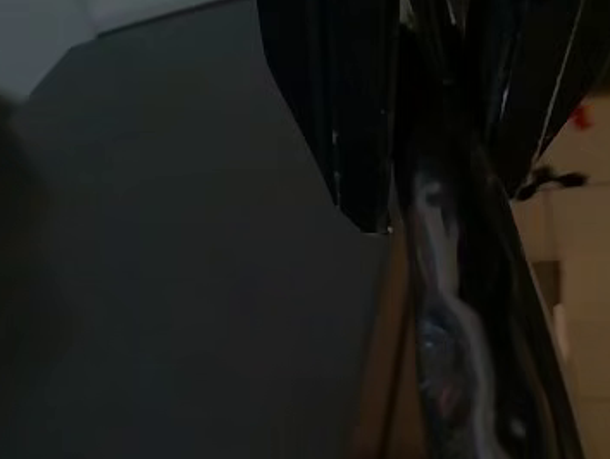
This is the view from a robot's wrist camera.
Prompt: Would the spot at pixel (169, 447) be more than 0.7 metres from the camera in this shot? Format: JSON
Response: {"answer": false}

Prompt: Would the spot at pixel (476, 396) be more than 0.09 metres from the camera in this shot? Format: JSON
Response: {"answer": false}

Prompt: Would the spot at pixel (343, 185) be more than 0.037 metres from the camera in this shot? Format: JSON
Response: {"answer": true}

